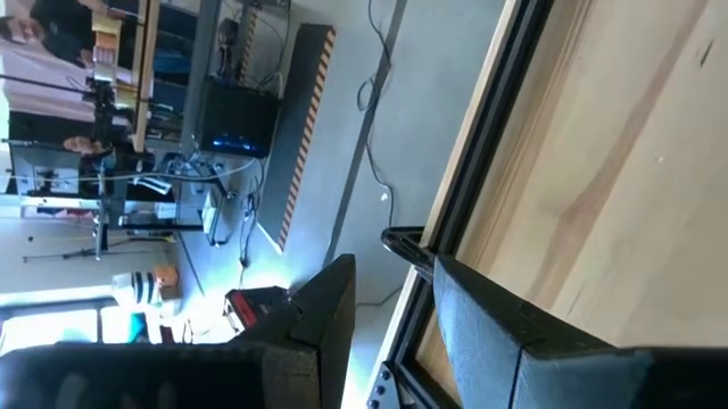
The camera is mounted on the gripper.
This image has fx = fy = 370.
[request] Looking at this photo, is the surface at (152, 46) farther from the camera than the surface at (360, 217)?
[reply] Yes
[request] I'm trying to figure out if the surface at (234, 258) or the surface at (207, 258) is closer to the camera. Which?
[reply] The surface at (234, 258)
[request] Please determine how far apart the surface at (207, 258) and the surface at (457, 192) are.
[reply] 4.08 m
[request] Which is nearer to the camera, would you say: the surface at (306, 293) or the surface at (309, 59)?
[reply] The surface at (306, 293)
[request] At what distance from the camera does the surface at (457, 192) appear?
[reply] 0.33 m
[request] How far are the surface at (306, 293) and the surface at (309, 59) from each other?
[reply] 2.52 m
